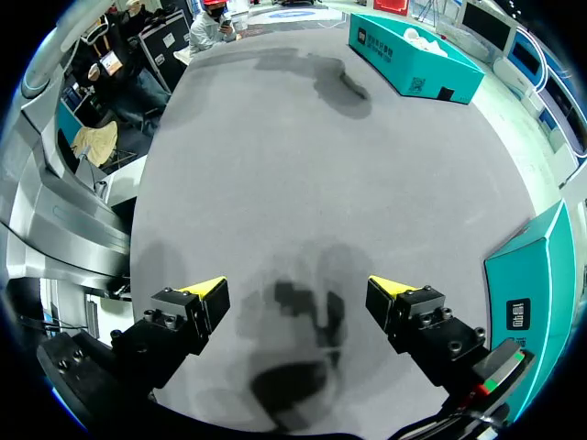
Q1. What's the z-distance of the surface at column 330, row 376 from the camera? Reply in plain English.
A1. Around 179 mm.

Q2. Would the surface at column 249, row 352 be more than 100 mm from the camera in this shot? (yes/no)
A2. yes

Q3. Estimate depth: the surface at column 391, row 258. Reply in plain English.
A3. That's 233 mm.

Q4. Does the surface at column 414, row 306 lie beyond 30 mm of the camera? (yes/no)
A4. yes

